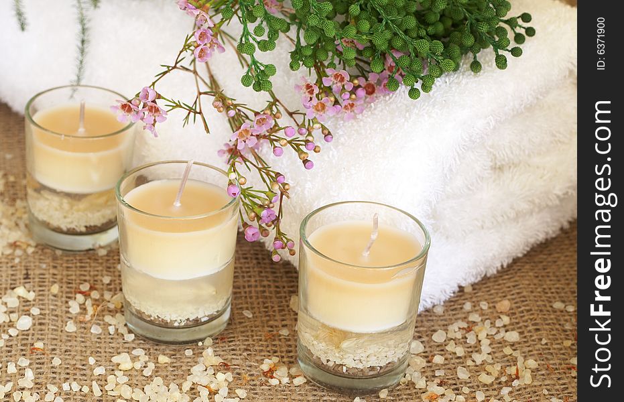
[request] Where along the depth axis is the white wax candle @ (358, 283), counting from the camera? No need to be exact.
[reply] around 18 in
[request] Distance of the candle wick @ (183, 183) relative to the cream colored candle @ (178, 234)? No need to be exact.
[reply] around 1 in
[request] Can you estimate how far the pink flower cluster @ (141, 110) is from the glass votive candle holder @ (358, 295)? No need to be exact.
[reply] around 5 in
